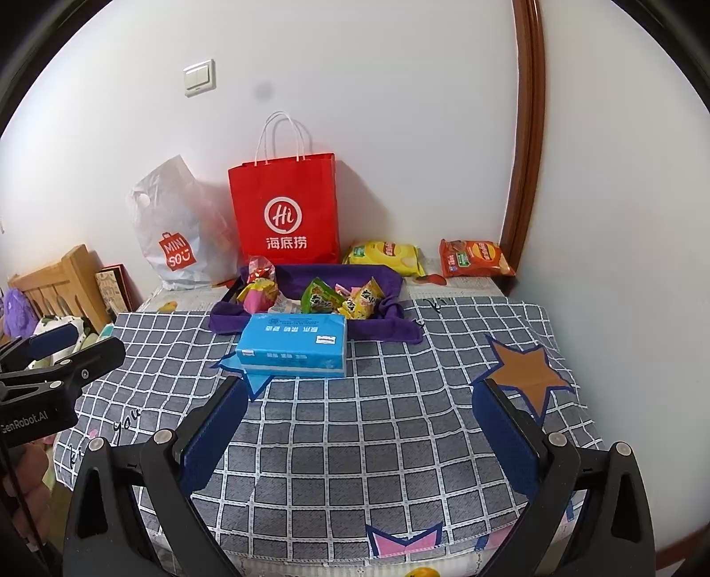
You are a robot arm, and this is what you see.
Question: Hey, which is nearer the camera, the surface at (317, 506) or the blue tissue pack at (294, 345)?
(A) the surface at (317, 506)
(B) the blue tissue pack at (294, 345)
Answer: (A)

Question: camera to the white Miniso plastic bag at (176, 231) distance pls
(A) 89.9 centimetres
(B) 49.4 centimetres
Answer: (B)

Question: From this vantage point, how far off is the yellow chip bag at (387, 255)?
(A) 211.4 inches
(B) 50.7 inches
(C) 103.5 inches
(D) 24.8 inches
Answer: (D)

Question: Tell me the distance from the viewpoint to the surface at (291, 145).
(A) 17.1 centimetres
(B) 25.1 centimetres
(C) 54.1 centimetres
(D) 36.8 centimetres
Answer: (C)

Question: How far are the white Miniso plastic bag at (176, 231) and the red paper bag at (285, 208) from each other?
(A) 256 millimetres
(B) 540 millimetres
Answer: (A)

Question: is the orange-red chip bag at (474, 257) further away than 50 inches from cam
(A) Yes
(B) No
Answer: (B)

